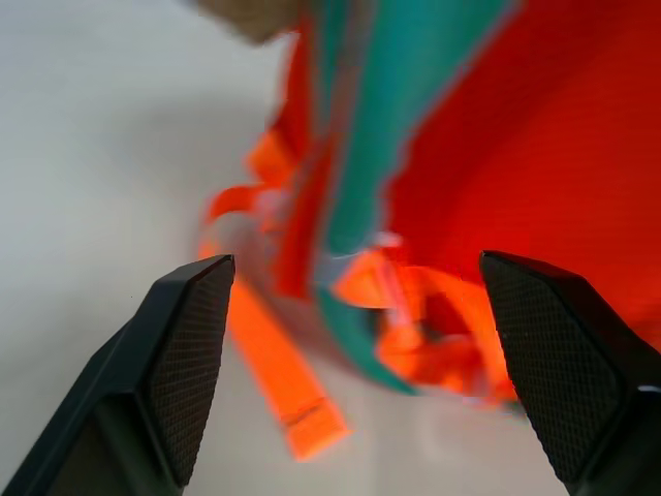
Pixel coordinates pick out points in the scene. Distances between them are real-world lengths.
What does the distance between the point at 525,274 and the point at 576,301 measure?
1.3 centimetres

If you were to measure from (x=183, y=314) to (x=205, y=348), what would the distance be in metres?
0.015

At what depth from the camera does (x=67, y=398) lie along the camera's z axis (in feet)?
0.187

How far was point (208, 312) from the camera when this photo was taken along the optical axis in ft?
0.270

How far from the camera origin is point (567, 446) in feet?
0.226

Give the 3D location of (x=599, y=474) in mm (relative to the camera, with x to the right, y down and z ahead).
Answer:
(43, 35, 62)

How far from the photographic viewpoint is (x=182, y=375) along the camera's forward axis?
2.71 inches

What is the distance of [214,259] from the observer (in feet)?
0.311

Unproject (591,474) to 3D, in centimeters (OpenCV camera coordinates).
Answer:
(4.2, 3.6, 6.3)

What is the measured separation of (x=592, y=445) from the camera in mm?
62

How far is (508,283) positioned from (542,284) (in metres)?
0.014

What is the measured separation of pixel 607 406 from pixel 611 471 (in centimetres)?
1.0

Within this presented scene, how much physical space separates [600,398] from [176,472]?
6.9cm

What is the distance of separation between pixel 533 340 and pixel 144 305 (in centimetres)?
7.3

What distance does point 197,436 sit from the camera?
0.251 feet

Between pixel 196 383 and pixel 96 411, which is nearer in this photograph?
pixel 96 411

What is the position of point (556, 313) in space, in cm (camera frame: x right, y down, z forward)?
(4.1, 1.2, 7.1)

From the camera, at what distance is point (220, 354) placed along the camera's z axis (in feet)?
0.306

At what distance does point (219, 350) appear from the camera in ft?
0.301
